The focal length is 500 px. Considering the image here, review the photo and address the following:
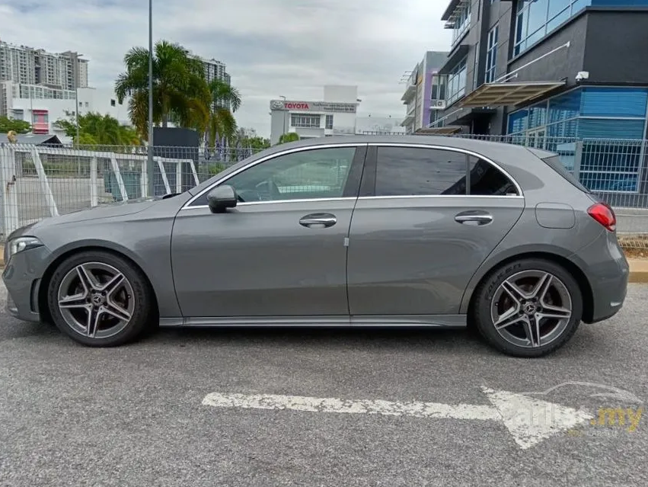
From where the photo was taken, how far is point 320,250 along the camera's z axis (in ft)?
11.6

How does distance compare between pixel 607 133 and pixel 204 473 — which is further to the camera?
pixel 607 133

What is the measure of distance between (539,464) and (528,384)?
0.92 meters

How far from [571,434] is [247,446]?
167cm

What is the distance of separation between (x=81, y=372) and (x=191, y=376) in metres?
0.74

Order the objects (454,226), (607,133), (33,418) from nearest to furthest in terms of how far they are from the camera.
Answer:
(33,418)
(454,226)
(607,133)

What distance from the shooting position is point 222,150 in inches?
331

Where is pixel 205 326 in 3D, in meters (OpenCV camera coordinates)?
(-0.88, 0.61, 3.71)

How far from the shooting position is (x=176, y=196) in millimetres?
3818

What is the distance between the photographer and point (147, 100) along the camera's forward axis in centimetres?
2220

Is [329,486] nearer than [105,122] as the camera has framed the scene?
Yes

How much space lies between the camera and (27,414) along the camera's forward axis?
9.00 feet

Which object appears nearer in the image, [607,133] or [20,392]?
[20,392]

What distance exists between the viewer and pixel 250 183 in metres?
3.73

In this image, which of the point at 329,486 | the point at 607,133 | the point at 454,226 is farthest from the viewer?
the point at 607,133

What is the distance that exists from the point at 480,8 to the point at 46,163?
876 inches

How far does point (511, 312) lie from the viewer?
142 inches

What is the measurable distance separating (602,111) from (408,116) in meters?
64.2

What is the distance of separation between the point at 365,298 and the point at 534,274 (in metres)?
1.20

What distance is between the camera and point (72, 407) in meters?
2.83

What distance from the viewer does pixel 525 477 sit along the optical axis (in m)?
2.25

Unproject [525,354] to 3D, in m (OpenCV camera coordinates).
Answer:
(1.45, 0.79, 3.61)

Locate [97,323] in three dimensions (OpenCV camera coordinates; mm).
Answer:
(-1675, 592, 3719)
